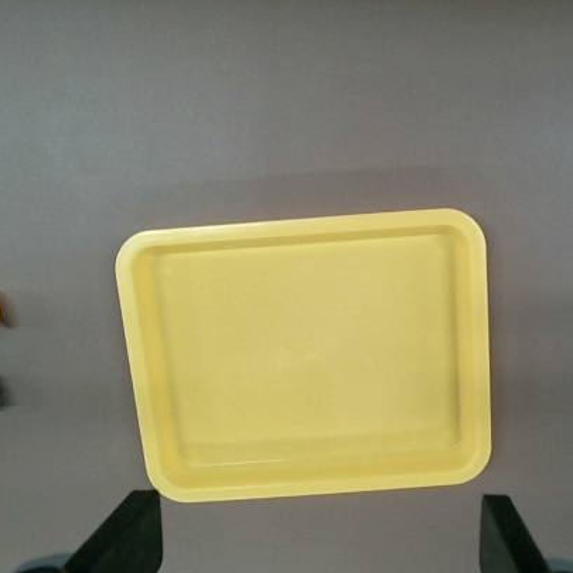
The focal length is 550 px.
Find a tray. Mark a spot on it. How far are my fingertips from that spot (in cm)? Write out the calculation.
Where the fingertips would meet: pixel (326, 505), depth ≈ 16.4 cm
Tray: pixel (307, 352), depth ≈ 53.1 cm
Ahead = object depth − fingertip depth = 53.1 − 16.4 = 36.7 cm
Right of the fingertips ≈ -4.3 cm
Down from the fingertips ≈ -1.5 cm
Straight-line distance = √(ahead² + right² + down²) = √(36.7² + (-4.3)² + (-1.5)²) = 37.0 cm
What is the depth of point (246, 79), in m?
0.487
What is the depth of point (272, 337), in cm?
52.7
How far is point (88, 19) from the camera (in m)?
0.477
